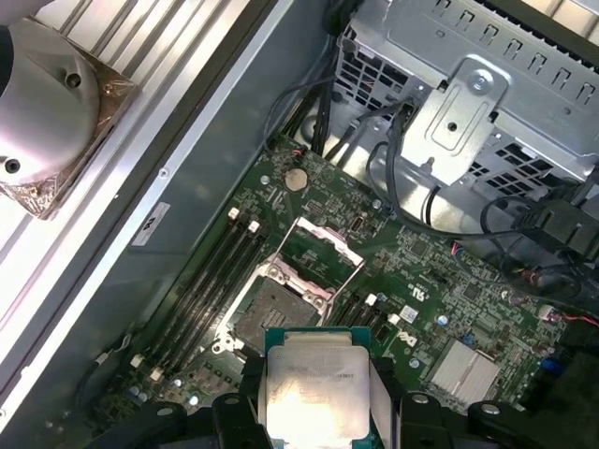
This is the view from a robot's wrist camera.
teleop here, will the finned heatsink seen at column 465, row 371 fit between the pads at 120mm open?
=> Yes.
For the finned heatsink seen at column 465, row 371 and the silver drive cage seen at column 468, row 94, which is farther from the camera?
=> The finned heatsink.
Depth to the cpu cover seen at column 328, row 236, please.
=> 0.324m.
